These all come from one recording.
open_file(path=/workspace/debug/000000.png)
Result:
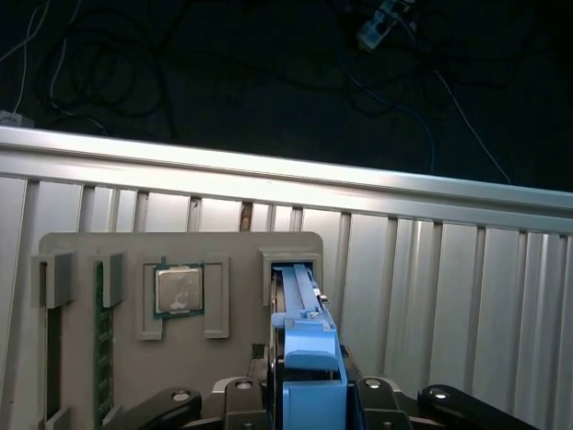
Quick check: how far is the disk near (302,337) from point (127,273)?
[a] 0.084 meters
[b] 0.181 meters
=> [b] 0.181 meters
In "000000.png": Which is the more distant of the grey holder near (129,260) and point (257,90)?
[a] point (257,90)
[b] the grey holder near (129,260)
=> [a] point (257,90)
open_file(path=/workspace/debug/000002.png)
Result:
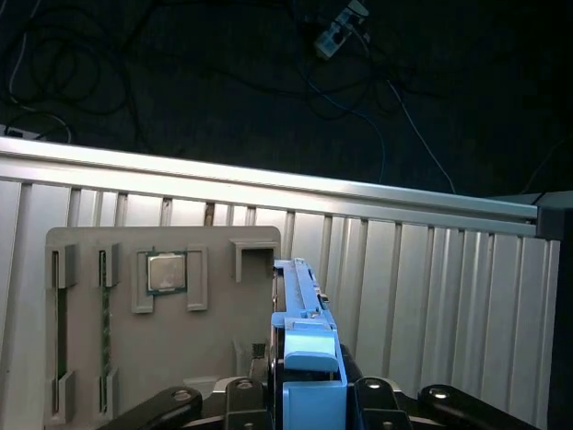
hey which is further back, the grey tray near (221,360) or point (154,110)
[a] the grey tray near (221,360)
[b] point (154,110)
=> [b] point (154,110)
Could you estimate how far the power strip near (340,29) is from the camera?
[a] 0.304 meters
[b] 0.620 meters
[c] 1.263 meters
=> [c] 1.263 meters
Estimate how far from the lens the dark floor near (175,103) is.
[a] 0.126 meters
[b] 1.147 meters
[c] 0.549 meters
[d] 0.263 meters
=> [b] 1.147 meters
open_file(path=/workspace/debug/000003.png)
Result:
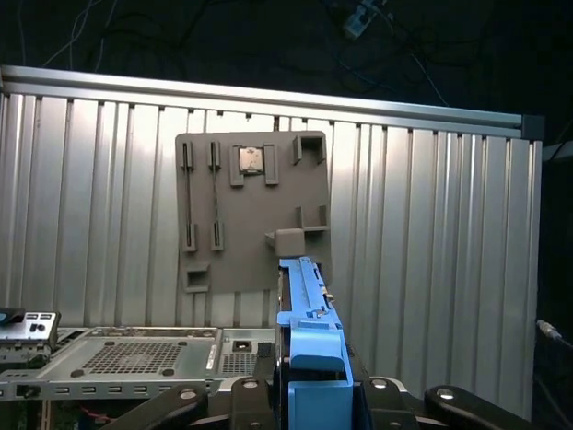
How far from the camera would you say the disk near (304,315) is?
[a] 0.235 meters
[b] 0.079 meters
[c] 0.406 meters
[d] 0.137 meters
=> [d] 0.137 meters
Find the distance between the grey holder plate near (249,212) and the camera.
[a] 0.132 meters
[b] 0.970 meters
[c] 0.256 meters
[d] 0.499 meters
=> [d] 0.499 meters
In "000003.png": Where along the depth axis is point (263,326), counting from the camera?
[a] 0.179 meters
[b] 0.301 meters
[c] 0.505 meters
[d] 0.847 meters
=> [c] 0.505 meters
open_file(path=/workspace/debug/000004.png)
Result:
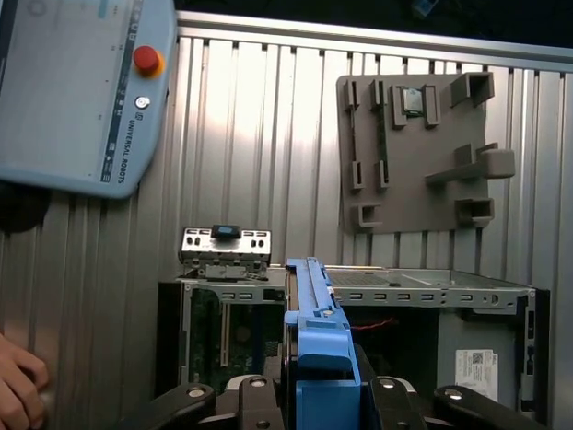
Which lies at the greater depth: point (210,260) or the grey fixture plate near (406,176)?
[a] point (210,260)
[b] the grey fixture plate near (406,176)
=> [b] the grey fixture plate near (406,176)
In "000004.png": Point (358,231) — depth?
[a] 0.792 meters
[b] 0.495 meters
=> [b] 0.495 meters
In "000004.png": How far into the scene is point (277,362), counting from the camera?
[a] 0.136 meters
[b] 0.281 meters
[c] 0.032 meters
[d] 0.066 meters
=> [a] 0.136 meters
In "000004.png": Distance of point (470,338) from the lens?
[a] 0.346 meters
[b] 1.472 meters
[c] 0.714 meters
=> [a] 0.346 meters
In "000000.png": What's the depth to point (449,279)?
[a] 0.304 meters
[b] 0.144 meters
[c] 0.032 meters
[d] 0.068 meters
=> [a] 0.304 meters
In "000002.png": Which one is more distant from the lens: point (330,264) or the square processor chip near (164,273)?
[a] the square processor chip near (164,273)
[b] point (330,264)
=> [b] point (330,264)
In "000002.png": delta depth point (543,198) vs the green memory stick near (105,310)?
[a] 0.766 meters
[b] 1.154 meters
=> [a] 0.766 meters
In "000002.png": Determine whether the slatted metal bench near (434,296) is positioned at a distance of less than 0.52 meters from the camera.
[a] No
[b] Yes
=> [b] Yes
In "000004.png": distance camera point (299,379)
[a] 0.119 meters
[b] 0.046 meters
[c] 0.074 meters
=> [a] 0.119 meters
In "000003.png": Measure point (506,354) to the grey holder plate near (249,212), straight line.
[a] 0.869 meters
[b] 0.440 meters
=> [b] 0.440 meters
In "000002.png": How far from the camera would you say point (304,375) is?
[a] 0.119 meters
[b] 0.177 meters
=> [a] 0.119 meters
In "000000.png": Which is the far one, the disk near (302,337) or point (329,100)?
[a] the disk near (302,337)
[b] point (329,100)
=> [b] point (329,100)
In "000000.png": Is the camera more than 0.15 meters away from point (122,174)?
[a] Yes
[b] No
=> [a] Yes
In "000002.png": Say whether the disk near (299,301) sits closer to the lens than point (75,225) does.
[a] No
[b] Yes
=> [b] Yes
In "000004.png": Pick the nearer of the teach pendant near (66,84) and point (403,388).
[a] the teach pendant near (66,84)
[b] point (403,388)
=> [b] point (403,388)
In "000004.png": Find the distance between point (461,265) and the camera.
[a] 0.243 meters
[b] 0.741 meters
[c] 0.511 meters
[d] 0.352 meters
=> [c] 0.511 meters
